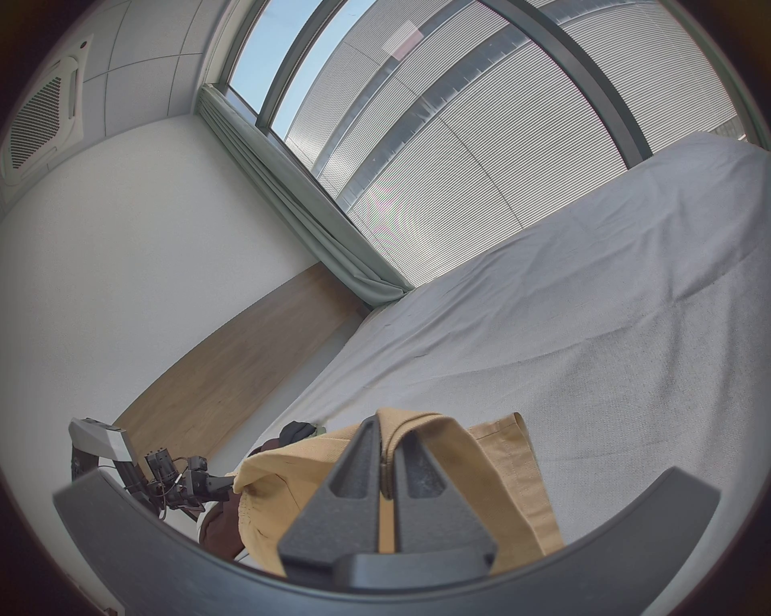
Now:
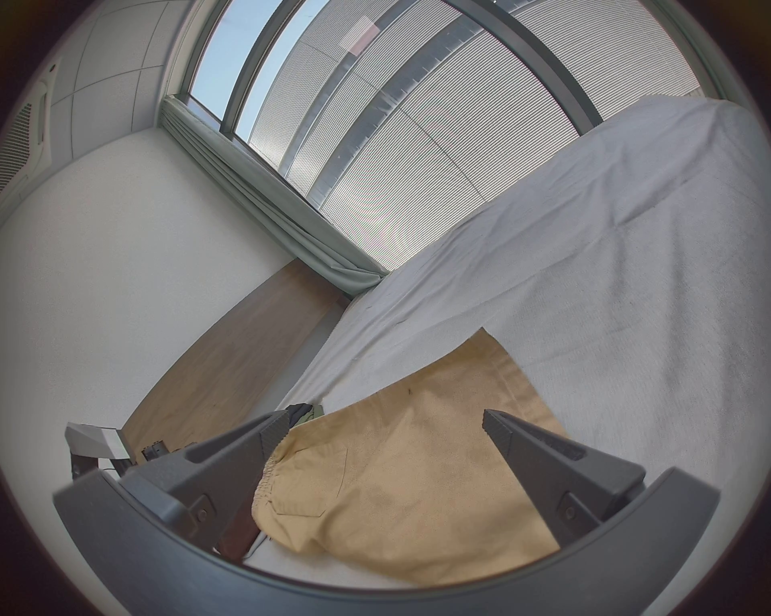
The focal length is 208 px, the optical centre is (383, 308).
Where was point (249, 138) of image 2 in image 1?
[287, 134]
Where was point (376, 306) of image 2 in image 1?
[395, 326]
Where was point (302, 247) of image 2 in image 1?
[326, 251]
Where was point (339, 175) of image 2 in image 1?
[372, 181]
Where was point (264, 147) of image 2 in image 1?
[301, 144]
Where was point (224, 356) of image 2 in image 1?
[236, 354]
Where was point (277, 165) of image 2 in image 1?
[312, 162]
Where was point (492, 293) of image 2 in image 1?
[526, 352]
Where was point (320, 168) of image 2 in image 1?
[354, 169]
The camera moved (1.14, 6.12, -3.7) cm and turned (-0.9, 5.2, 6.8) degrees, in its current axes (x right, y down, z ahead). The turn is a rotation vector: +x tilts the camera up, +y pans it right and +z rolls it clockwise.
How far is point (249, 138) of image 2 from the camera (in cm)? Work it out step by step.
Match in image 1: (287, 134)
Lens distortion: too large to triangulate
Estimated depth ≈ 104.5 cm
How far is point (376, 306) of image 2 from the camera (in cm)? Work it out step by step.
Match in image 1: (395, 326)
Lens distortion: small
Corrected for the turn = (395, 326) rotated by (0.9, -5.2, -6.8) degrees = (378, 322)
Parallax in y = 322 − 306 = 16 px
Pixels from centre = 322 − 308 = 14 px
Depth = (focal length × move down − pixels from centre × move ahead) / parallax = (208 × 6.12 − 14 × (-3.7)) / 16 = (1272.96 − (-51.8)) / 16 = 1324.76 / 16 = 82.8 cm
